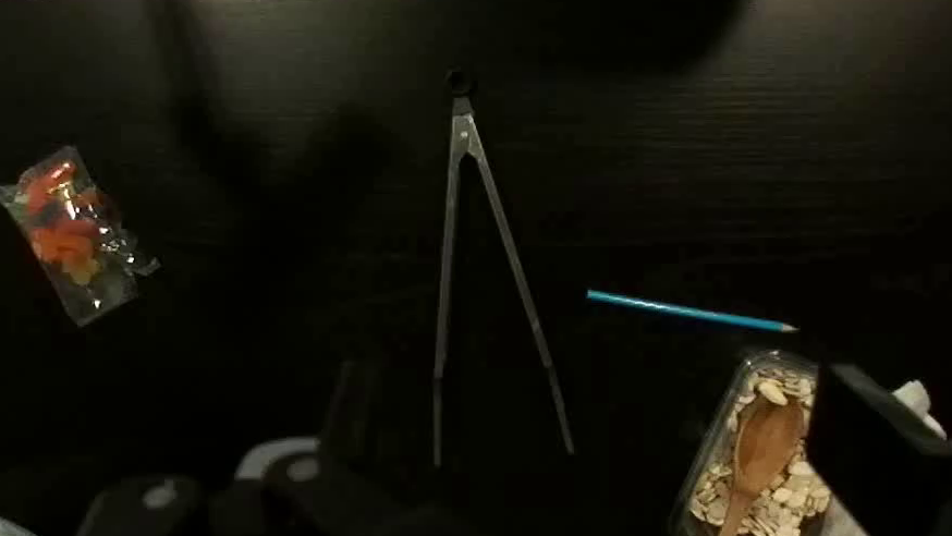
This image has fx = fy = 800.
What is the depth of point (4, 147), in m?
0.684
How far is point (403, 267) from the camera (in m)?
0.671
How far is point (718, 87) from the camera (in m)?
0.607
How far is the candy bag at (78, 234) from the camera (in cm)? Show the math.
Physical size ≈ 14.0 cm
Endpoints: (33, 164), (123, 304)
Apparent size = √((123 - 33)² + (304 - 164)²) = 166 px
Depth = focal length × physical size / apparent size = 800 × 14.0 / 166 = 67.5 cm
